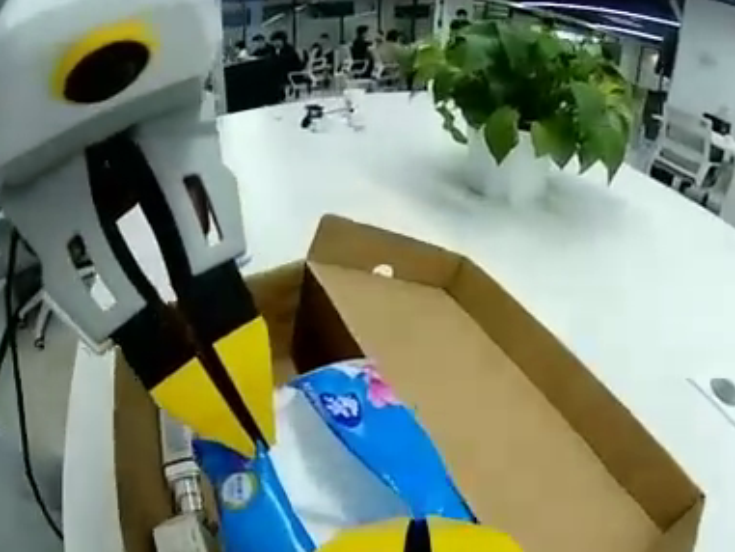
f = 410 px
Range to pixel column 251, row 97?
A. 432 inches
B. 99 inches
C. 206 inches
B
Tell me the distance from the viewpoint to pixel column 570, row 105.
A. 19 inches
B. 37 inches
A
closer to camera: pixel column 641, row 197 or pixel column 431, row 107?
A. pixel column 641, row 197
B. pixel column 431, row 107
A
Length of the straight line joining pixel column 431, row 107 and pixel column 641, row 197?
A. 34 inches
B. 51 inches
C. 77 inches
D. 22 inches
A
